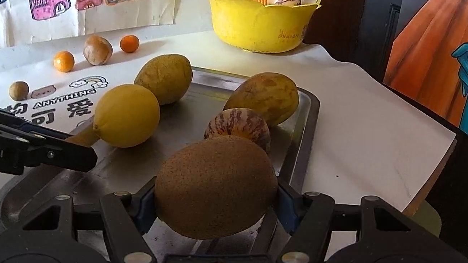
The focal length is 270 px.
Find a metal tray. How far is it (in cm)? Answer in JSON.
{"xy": [121, 168], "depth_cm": 21.5}
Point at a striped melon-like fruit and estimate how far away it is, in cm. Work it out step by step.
Location: (245, 123)
Endpoints: (211, 120), (269, 133)
Apparent span = √((269 − 211)² + (133 − 120)²) = 59 px
Actual span ≈ 4.6 cm
Distance = focal length × actual span / apparent span = 270 × 4.6 / 59 = 21.1 cm
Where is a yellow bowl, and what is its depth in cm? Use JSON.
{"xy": [245, 24], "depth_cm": 40.7}
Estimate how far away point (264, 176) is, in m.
0.110
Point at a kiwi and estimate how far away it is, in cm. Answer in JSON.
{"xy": [217, 186], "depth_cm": 10.4}
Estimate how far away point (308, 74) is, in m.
0.394
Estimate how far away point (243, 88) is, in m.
0.254
